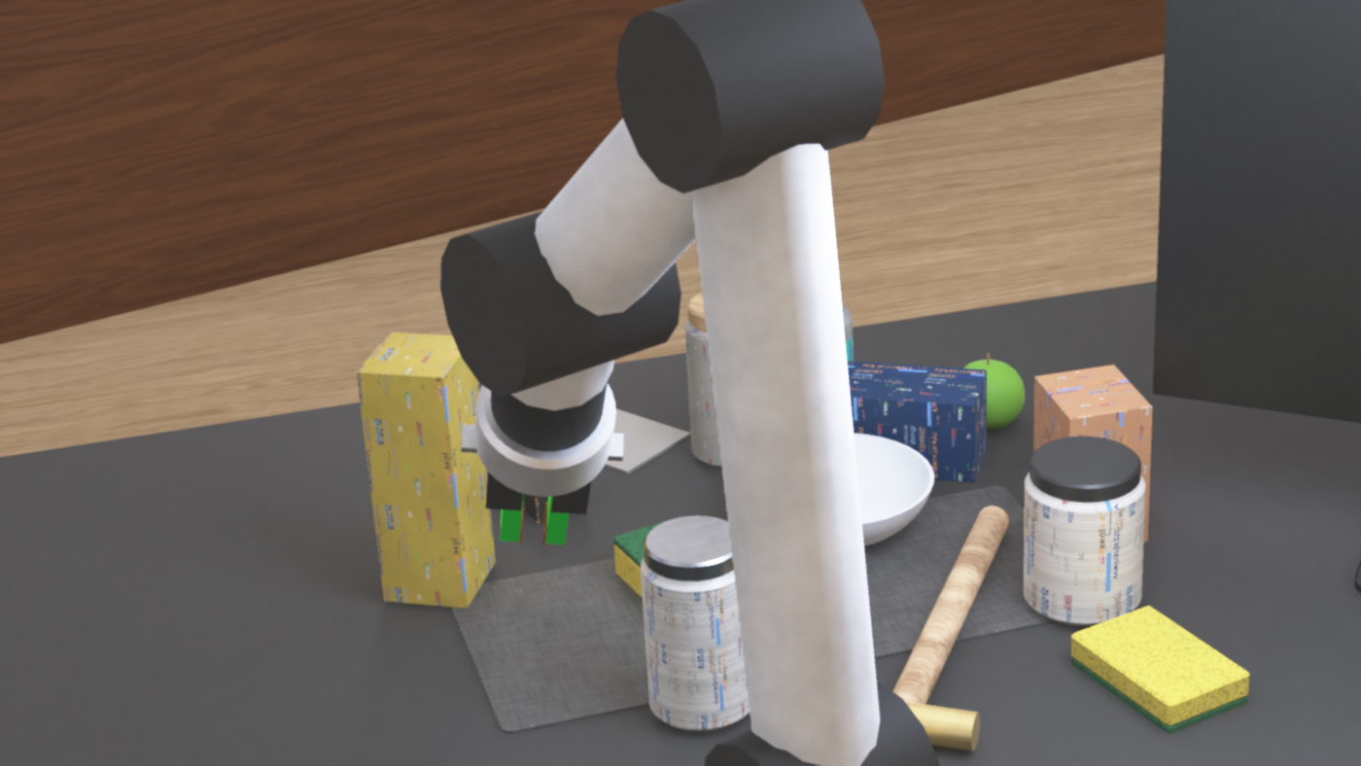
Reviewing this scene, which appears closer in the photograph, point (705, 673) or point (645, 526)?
point (705, 673)

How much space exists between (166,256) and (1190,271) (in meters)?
3.06

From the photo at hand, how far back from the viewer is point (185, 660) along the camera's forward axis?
1898mm

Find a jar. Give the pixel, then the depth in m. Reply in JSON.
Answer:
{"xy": [1084, 530], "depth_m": 1.828}

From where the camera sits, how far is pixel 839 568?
133.4cm

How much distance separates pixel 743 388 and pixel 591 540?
0.75 metres

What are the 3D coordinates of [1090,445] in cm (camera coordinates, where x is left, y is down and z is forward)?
(-30.8, 4.7, 187.2)

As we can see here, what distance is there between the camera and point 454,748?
1772 mm

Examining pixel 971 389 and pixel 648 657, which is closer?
pixel 648 657

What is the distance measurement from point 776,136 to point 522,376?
0.706 ft

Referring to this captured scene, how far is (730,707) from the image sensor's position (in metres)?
1.76

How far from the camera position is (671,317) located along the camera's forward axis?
54.89 inches

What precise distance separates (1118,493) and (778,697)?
0.54 meters

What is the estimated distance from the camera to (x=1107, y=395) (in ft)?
6.40

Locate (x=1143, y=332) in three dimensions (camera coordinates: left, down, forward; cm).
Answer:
(-43.4, -4.7, 233.3)

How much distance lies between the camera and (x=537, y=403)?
4.711 feet

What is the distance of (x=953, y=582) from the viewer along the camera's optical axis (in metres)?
1.89

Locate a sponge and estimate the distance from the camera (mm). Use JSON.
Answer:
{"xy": [1160, 669], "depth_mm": 1770}

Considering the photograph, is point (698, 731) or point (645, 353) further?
point (645, 353)
